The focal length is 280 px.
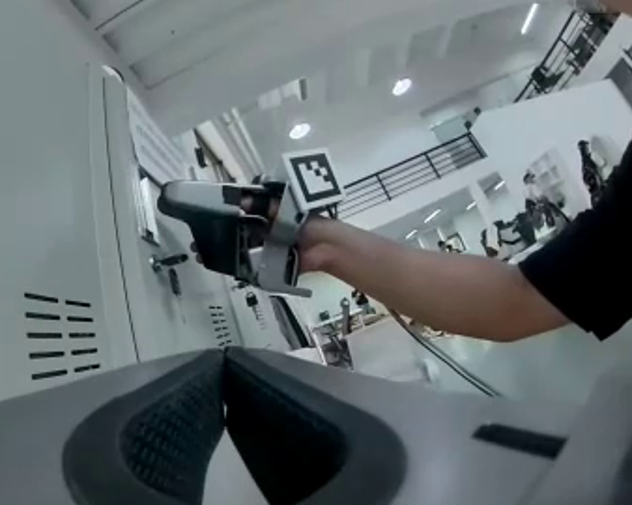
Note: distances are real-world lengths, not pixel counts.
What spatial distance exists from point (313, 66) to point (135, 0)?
39.97 inches

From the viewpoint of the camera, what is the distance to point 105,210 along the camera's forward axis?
21.0 cm

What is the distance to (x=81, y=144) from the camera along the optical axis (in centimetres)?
19.0

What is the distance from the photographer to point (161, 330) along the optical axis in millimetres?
242

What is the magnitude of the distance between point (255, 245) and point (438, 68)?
732.7 cm

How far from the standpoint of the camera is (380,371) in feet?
6.565

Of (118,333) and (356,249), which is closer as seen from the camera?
(118,333)

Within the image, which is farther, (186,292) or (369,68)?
(369,68)

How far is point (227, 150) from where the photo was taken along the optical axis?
4.862 m

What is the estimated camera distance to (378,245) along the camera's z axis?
30.8 centimetres

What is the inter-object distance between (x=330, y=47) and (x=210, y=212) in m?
1.568

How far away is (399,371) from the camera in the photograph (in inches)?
77.37

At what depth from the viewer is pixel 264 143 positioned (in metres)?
5.892

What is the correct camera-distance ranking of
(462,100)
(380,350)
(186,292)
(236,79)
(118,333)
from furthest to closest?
(462,100) → (380,350) → (236,79) → (186,292) → (118,333)

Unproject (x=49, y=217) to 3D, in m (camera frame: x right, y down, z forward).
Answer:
(-0.174, -0.020, 0.131)

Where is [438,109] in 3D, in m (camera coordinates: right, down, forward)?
(3.426, -3.628, 7.089)

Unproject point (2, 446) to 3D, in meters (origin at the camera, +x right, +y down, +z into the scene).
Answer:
(-0.063, 0.048, 0.031)

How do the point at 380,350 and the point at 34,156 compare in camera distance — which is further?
the point at 380,350

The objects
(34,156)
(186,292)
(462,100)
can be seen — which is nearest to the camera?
(34,156)

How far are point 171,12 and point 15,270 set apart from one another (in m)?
1.546

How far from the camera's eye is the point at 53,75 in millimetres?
152

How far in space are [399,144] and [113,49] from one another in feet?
23.309

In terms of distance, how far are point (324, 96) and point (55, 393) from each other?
620.7cm
